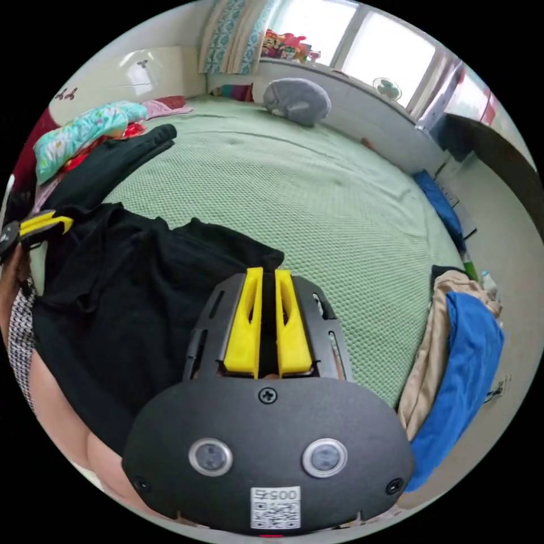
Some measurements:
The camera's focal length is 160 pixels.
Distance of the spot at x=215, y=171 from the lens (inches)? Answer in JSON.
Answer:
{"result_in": 9.5}
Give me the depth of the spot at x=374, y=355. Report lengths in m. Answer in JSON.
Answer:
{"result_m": 0.157}
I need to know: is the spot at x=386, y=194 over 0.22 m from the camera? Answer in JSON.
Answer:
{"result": true}
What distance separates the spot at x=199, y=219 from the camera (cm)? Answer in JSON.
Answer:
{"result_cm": 19.2}
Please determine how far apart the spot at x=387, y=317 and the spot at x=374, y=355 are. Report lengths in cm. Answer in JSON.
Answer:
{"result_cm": 6.0}
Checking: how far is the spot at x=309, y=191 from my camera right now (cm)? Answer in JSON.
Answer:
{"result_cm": 27.0}
